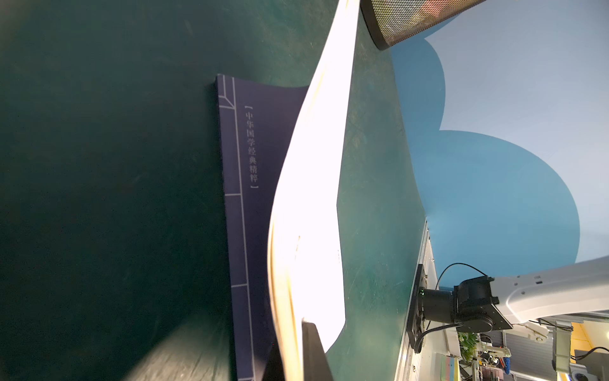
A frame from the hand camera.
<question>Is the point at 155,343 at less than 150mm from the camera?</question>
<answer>yes</answer>
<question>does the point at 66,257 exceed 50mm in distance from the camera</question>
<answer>yes</answer>
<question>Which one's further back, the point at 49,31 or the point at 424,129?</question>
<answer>the point at 424,129</answer>
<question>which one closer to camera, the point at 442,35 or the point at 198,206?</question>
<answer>the point at 198,206</answer>
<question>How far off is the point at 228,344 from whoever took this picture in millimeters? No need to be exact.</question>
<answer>119mm</answer>
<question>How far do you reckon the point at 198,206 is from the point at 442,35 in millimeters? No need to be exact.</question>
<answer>653mm</answer>
